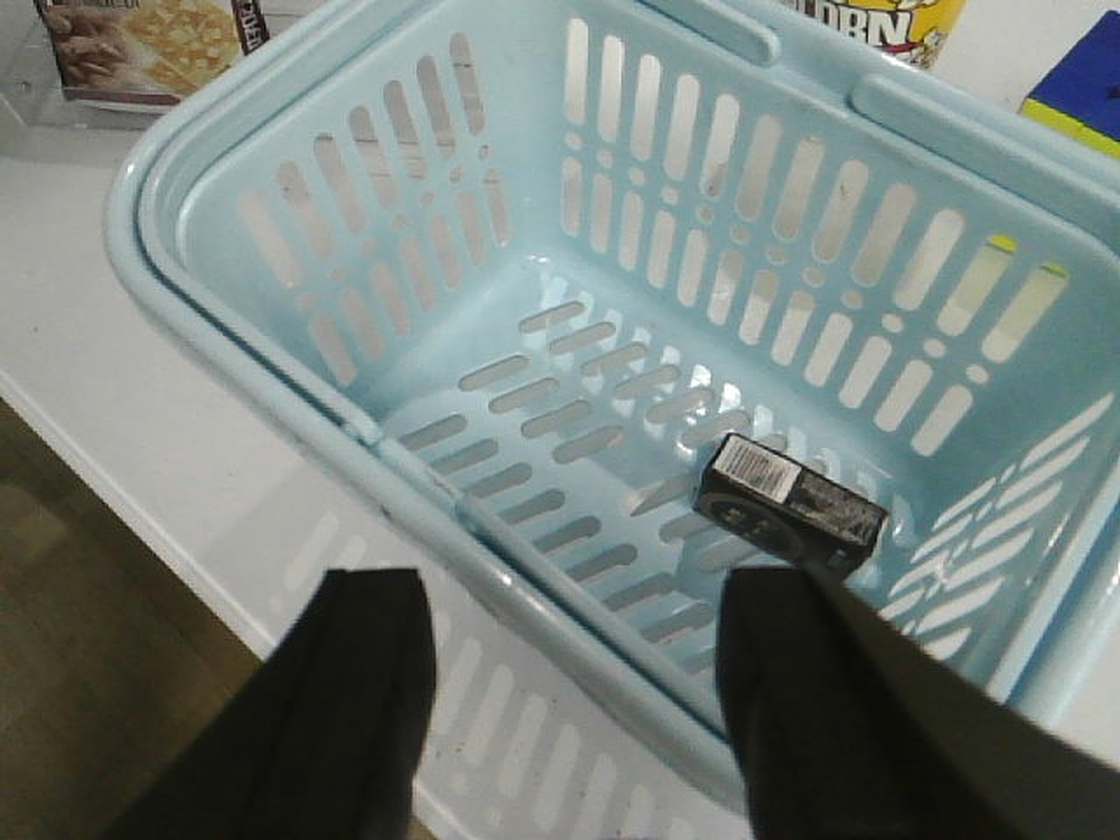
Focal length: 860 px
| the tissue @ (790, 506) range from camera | 35.4 centimetres |
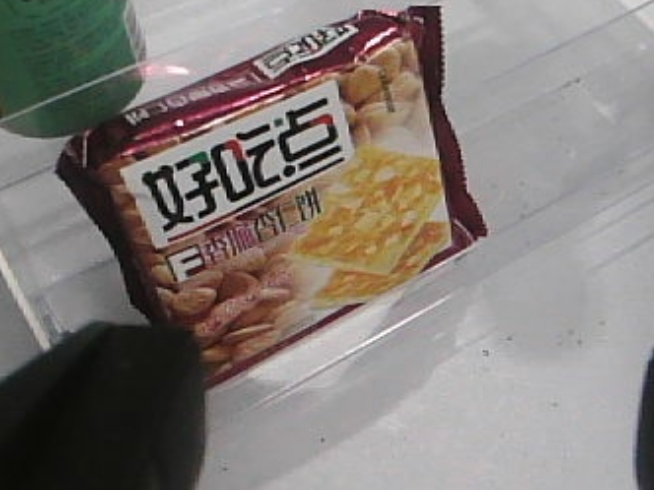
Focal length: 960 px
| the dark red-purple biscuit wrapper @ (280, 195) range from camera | 35.3 centimetres |
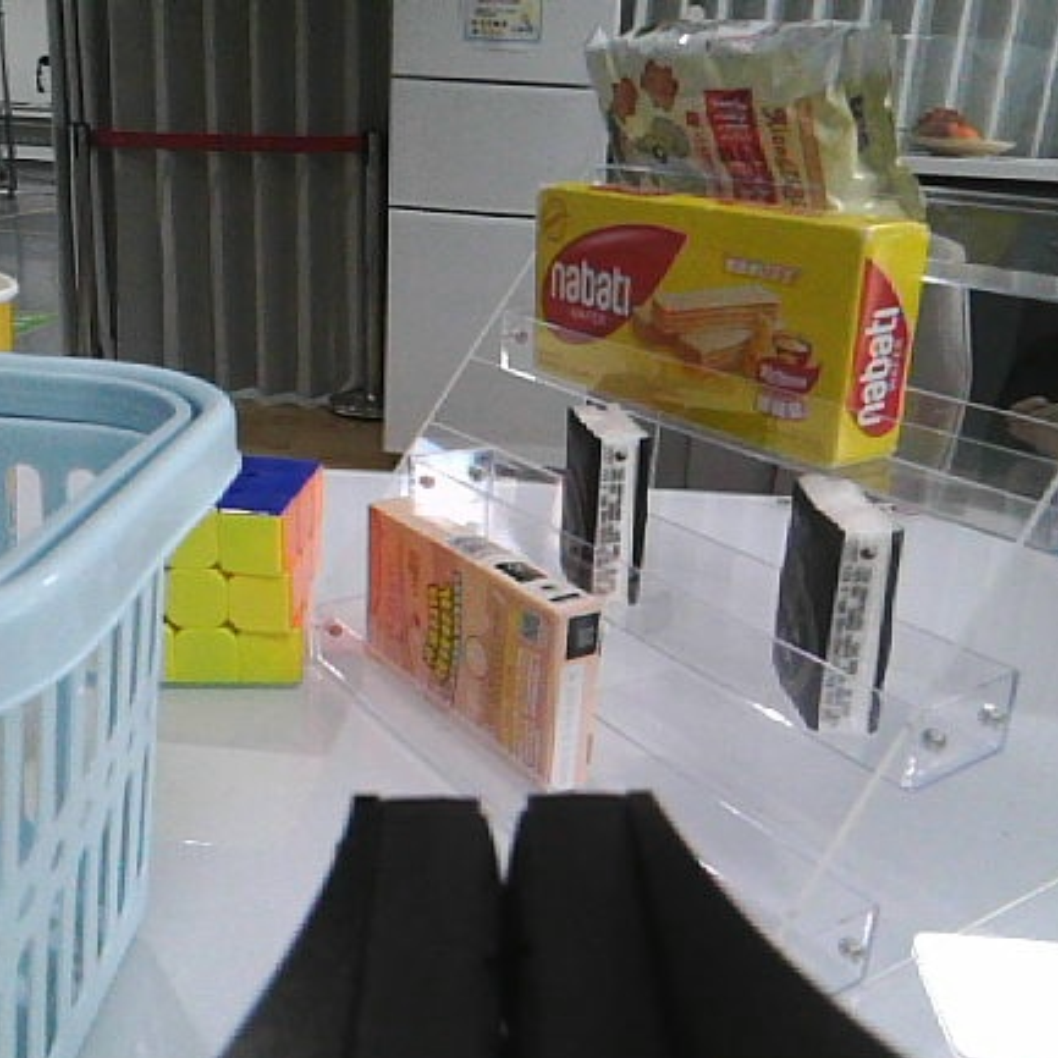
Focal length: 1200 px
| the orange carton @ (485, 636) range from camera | 51.5 centimetres |
